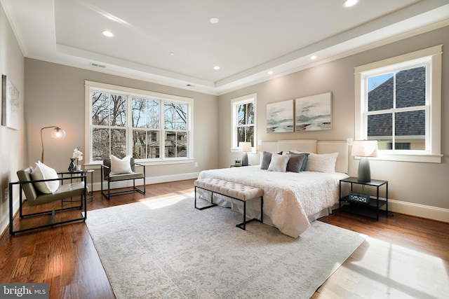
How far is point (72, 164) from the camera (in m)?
3.877
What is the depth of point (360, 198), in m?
3.221
